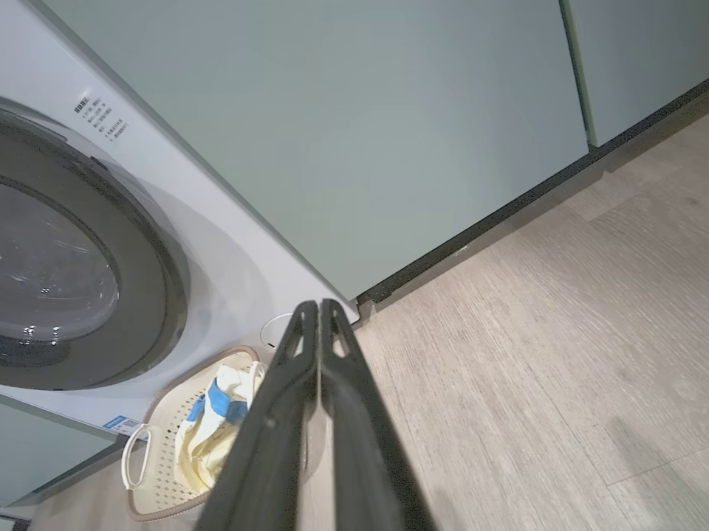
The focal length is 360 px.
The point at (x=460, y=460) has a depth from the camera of 472 millimetres.
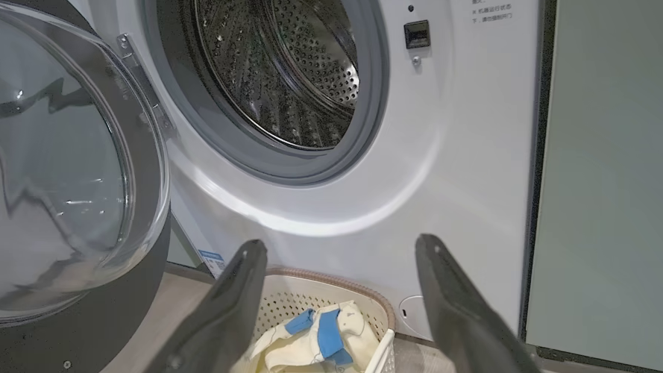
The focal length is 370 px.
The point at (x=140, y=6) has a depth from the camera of 460 millimetres.
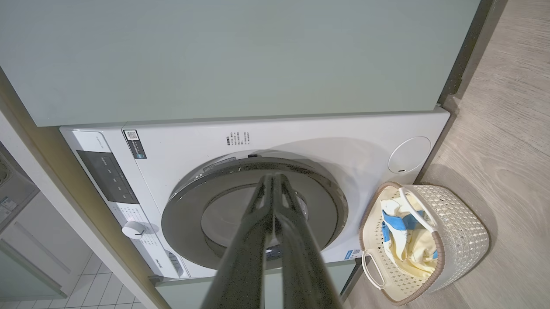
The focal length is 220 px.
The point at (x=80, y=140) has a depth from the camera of 392 millimetres.
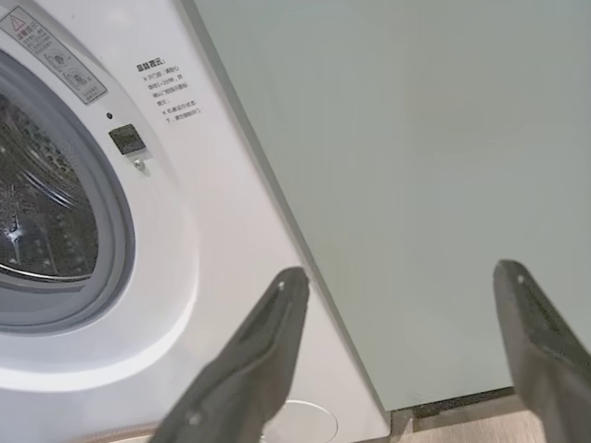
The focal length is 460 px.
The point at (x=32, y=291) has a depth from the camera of 605 millimetres.
